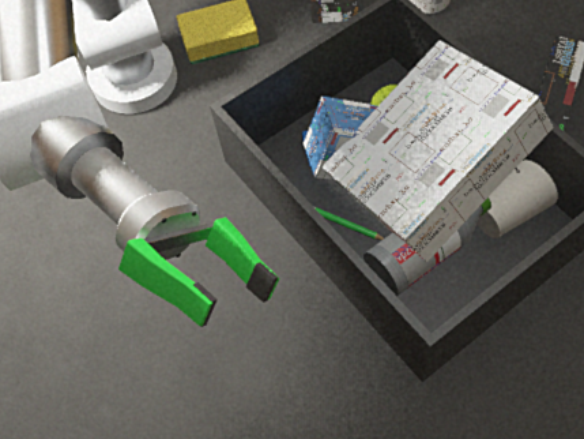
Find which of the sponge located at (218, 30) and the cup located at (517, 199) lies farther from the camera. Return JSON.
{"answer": "sponge"}
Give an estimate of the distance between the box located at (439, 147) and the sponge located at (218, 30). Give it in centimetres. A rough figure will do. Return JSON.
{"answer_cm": 44}
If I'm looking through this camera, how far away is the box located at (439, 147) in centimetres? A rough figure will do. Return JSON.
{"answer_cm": 83}
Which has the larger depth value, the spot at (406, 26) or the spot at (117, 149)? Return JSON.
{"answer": "spot at (406, 26)"}
